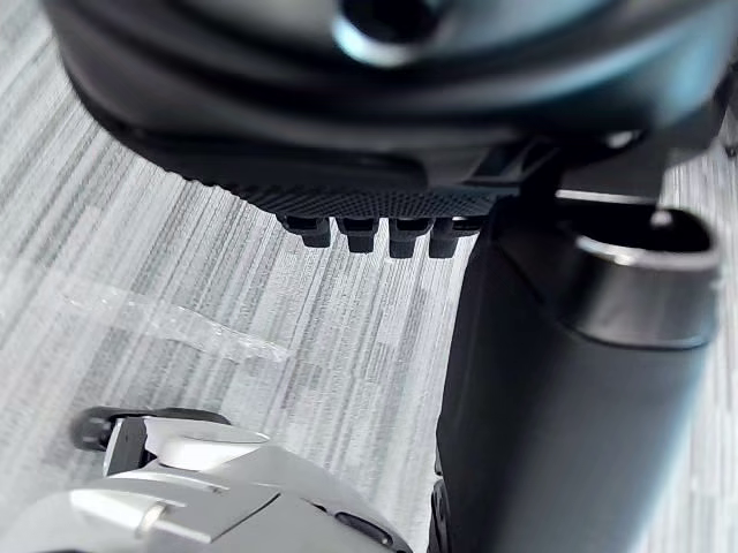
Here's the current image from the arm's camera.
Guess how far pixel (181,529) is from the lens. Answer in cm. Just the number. 17.1
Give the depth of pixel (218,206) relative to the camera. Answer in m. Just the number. 0.622
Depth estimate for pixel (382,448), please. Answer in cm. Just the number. 68.0
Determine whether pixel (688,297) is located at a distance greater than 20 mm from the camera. Yes
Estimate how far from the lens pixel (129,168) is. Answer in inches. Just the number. 22.5
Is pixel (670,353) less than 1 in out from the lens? No
